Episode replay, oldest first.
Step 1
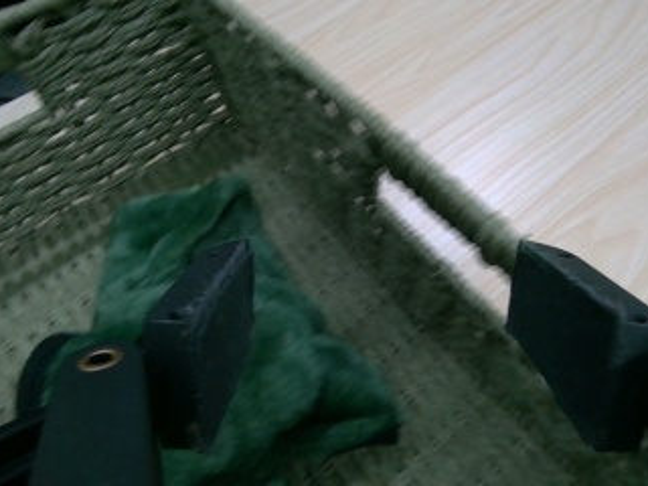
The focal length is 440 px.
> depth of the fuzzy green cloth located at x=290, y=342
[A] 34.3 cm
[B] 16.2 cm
B
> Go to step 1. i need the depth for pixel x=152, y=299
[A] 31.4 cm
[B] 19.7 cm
B
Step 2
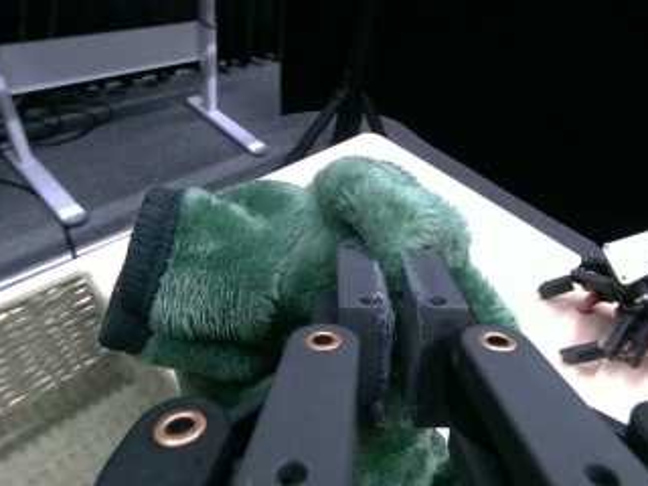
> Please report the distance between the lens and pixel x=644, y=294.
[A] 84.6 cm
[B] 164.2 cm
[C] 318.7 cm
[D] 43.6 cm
D
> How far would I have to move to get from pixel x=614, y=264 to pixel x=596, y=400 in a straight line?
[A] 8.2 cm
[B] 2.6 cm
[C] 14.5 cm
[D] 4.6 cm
C
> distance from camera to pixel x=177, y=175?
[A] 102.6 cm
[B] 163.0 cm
B
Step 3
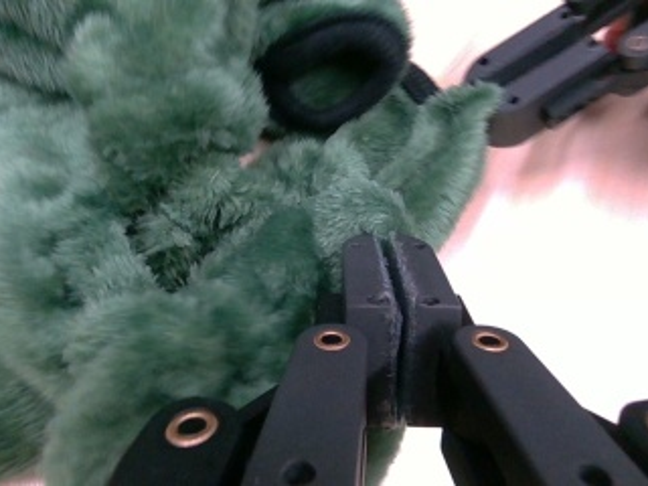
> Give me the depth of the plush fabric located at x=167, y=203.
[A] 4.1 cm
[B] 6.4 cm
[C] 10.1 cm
C
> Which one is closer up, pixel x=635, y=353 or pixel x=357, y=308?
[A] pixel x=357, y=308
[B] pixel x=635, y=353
A
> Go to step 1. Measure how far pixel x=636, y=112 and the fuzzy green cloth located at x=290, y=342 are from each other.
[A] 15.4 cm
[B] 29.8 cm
B
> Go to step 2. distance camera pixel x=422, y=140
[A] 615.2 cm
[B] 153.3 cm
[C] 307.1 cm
B
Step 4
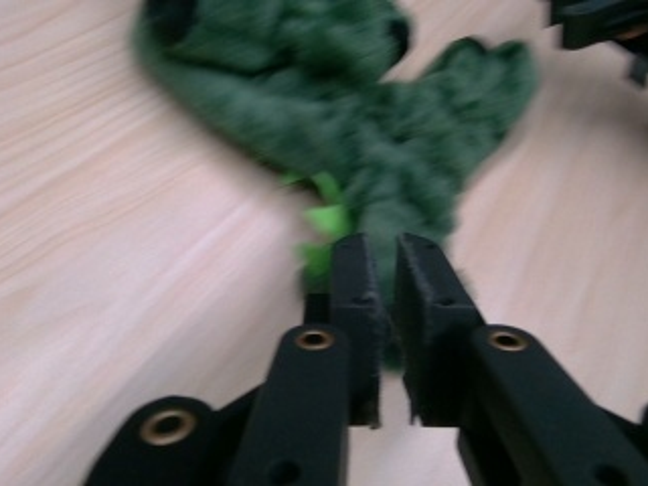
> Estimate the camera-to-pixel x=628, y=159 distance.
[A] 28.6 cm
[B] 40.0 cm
A
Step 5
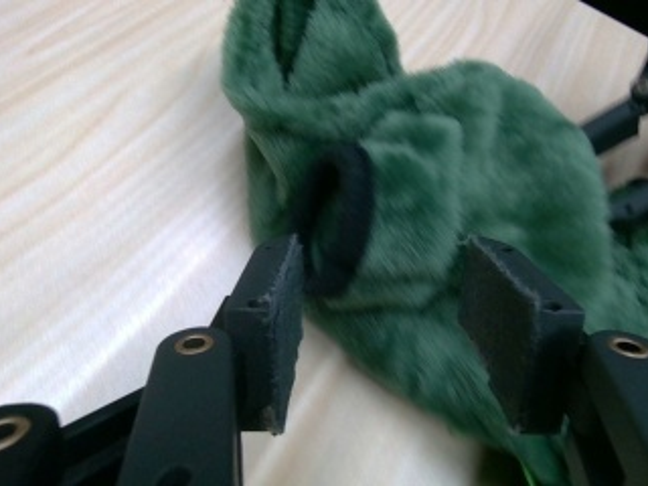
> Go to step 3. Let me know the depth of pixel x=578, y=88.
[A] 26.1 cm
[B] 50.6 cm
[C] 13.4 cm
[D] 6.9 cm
C
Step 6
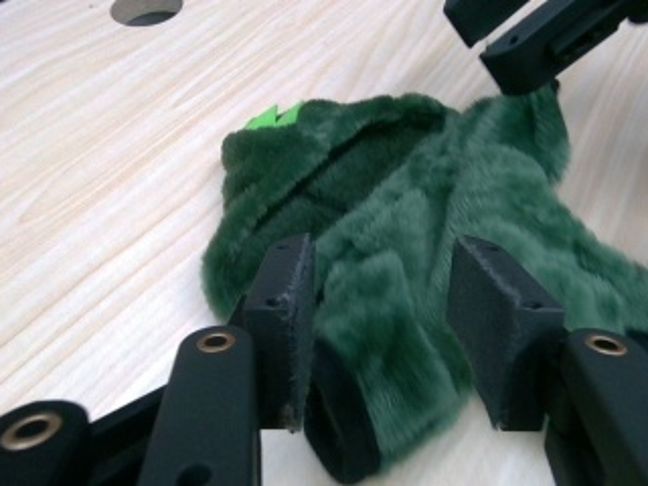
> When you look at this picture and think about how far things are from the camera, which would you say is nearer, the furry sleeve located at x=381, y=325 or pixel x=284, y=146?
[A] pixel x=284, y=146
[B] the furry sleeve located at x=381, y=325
B
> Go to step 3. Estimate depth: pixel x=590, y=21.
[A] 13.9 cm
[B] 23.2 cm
A
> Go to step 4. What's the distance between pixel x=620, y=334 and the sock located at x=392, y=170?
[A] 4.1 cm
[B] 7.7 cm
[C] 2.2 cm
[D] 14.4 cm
D
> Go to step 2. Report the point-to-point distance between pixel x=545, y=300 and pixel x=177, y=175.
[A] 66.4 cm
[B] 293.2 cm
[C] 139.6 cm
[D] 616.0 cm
C
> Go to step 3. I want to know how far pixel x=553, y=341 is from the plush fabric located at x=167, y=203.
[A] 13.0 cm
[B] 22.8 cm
A
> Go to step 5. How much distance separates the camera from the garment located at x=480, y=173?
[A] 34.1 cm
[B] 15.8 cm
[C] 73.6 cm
B
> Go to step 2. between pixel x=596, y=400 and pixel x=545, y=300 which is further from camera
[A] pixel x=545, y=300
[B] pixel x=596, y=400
A
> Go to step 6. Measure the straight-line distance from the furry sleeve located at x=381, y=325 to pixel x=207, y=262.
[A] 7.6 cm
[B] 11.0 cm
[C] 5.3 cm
A
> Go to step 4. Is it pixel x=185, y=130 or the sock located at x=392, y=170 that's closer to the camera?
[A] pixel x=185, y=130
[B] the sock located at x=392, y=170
B
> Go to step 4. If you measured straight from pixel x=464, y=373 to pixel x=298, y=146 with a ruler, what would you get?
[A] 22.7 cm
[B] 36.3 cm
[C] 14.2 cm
C
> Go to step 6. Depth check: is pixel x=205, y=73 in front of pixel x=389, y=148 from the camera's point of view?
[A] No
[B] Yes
A
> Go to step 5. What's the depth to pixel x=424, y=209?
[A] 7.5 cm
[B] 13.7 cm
B
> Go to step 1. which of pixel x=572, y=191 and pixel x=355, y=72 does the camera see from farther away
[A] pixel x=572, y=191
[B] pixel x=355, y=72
B
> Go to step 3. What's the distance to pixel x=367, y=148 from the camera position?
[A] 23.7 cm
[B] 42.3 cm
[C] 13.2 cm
C
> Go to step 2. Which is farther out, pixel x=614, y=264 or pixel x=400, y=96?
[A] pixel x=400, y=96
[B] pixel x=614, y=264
A
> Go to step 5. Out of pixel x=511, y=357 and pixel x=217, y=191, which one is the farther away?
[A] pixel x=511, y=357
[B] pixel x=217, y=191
B
